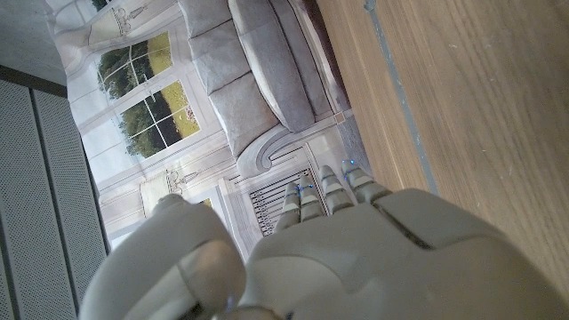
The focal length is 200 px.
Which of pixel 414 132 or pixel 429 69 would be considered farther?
pixel 414 132

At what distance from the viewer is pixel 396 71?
26.8cm

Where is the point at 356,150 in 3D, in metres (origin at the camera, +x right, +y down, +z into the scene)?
(0.207, -0.037, 0.535)

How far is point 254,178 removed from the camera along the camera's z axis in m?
0.578

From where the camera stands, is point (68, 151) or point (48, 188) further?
point (68, 151)

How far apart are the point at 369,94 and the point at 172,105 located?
55.8cm

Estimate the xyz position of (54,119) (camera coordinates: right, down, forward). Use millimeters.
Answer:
(-1451, -272, 1272)

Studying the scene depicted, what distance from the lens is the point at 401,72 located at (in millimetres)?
257

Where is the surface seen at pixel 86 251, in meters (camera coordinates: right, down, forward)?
(-1.157, 0.469, 1.180)

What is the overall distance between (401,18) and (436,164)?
0.537 ft

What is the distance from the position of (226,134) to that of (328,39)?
0.385 metres

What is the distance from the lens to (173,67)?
1.972 ft

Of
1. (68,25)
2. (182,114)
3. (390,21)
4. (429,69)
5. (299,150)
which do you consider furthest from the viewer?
(68,25)

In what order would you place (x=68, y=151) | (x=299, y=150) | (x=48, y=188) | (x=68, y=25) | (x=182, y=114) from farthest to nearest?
(x=68, y=151) > (x=48, y=188) > (x=68, y=25) > (x=182, y=114) > (x=299, y=150)

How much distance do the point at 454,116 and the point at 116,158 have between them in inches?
33.36

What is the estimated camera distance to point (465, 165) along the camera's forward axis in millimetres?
196

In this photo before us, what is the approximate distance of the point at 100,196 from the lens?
2.214ft

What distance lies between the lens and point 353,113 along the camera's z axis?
1.752ft

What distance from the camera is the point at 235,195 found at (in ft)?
1.918

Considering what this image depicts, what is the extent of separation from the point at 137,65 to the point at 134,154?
10.19 inches

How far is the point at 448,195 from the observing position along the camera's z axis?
238 millimetres

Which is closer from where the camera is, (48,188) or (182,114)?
(182,114)

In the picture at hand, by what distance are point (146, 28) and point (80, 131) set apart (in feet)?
1.279
